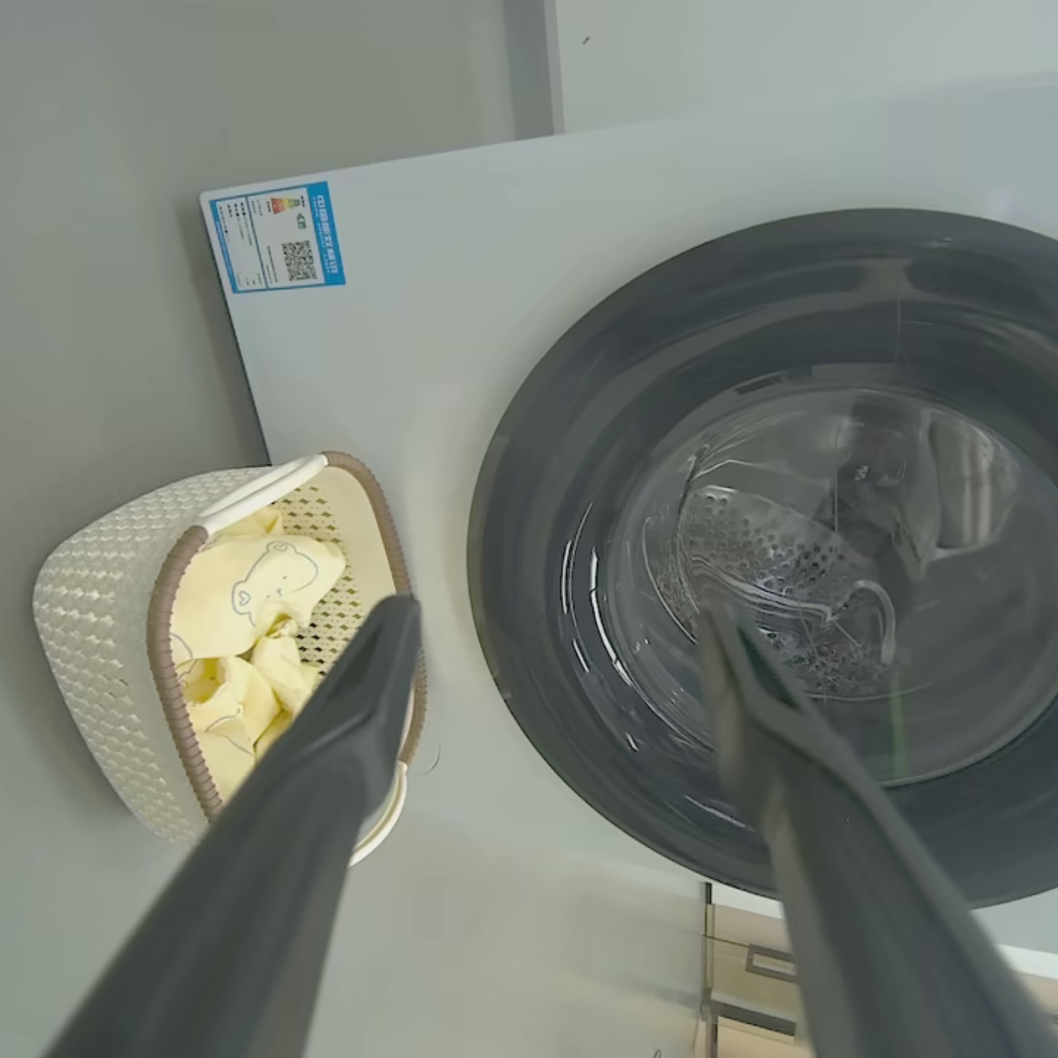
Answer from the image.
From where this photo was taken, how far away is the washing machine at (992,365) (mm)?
380 mm
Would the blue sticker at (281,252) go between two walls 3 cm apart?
no
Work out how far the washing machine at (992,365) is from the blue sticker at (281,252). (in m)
0.455 m
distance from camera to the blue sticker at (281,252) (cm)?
50.6 cm
